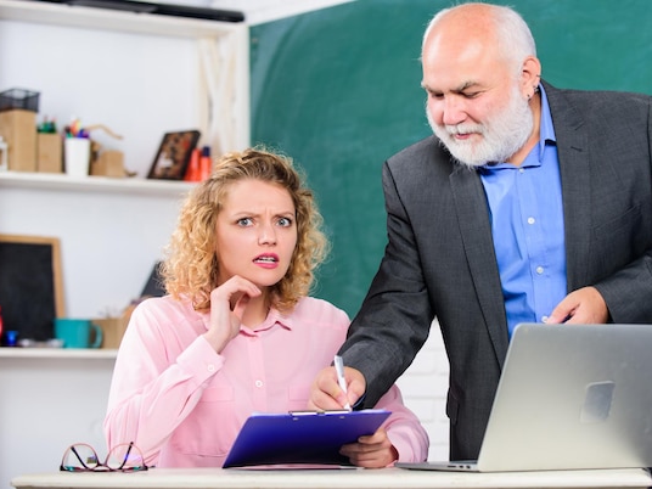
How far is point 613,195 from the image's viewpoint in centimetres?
228

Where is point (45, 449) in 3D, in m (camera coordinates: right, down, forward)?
(-1.06, 0.78, 4.49)

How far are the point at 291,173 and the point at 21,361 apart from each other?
236 centimetres

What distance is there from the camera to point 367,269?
4.23 m

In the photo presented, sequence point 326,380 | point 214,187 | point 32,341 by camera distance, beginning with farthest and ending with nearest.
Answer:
point 32,341
point 214,187
point 326,380

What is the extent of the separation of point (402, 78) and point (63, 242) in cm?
146

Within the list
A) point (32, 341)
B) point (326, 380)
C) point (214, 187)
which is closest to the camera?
point (326, 380)

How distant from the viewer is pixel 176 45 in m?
4.87

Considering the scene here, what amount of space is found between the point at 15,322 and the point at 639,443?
10.3 feet

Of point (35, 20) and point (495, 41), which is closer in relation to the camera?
point (495, 41)

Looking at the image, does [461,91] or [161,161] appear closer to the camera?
[461,91]

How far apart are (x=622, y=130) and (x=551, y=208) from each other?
0.69ft

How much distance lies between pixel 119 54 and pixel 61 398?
1383 mm

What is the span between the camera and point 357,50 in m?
4.34

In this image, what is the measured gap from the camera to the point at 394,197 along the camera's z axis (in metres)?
2.48

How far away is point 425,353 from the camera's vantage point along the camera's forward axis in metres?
4.06

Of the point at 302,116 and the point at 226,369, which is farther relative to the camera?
the point at 302,116

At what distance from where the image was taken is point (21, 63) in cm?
455

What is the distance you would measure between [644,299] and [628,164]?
30 centimetres

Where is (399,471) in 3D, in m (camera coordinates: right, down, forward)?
(0.10, 0.32, 1.68)

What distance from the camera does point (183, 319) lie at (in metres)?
2.36

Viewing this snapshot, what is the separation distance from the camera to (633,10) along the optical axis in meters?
3.60

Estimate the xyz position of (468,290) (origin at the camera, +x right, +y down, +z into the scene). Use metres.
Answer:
(0.28, 0.09, 2.33)
